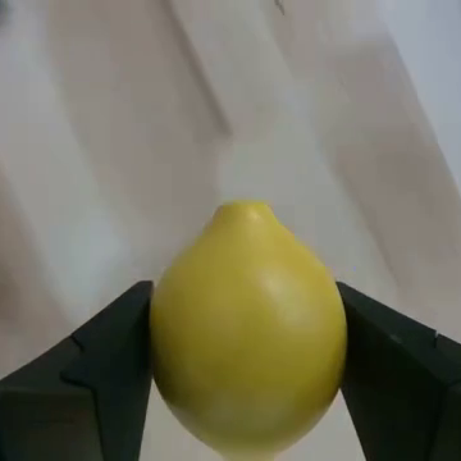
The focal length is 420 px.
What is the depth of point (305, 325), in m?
0.078
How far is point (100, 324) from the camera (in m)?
0.078
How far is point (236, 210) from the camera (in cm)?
8.7
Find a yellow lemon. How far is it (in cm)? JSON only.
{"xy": [247, 320], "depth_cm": 7.6}
